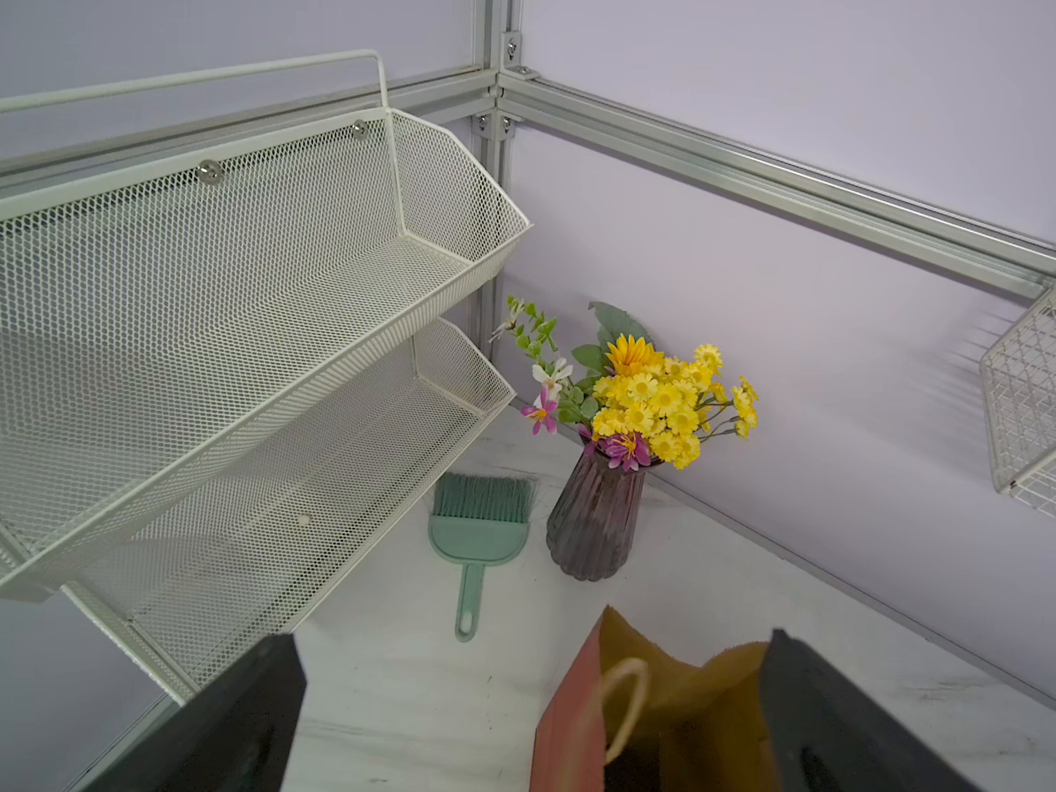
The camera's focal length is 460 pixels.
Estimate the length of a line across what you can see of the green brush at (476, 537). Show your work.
Real size: about 18.9 cm
Endpoints: (463, 641), (485, 476)
Apparent size = sqrt((485 - 463)^2 + (641 - 476)^2) = 166 px
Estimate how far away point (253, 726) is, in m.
0.079
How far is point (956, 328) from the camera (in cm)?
39.2
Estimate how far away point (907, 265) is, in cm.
38.7
